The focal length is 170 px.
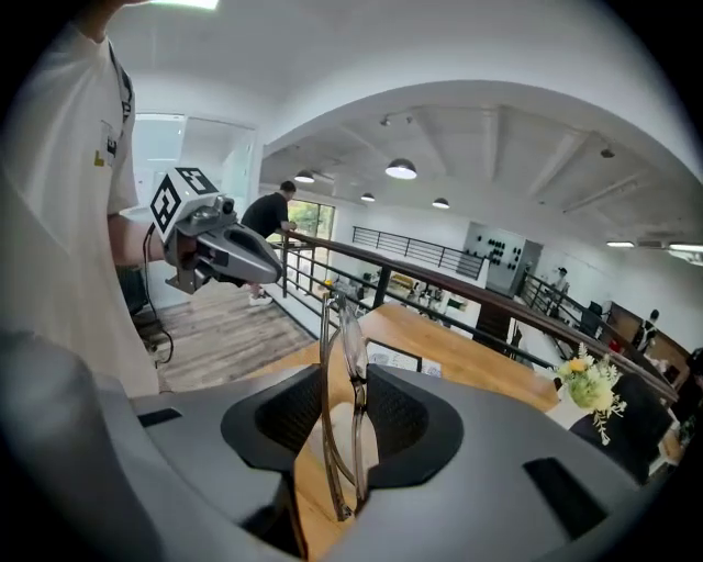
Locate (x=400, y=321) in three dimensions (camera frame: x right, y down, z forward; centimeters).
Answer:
(24.8, 19.0, 77.9)

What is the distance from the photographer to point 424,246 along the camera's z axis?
20.843ft

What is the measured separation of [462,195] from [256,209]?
6.381 m

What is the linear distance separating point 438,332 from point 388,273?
1.686ft

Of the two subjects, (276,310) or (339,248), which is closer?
(339,248)

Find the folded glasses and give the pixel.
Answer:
(352,383)

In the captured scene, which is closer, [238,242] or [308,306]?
[238,242]

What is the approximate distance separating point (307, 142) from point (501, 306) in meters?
5.224

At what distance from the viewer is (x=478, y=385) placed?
0.440 meters

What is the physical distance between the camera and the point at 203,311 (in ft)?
5.347

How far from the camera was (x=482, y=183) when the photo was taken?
4.242 metres

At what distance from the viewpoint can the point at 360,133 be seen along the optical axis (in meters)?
3.152

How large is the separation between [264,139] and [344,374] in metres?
2.787

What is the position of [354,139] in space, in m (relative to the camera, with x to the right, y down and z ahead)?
(0.117, -3.645, 3.472)

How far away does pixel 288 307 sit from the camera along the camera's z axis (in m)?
1.934

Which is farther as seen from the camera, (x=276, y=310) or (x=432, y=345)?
(x=276, y=310)

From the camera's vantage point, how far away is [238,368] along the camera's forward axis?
1163 mm

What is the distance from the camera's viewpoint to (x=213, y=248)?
5.96 inches
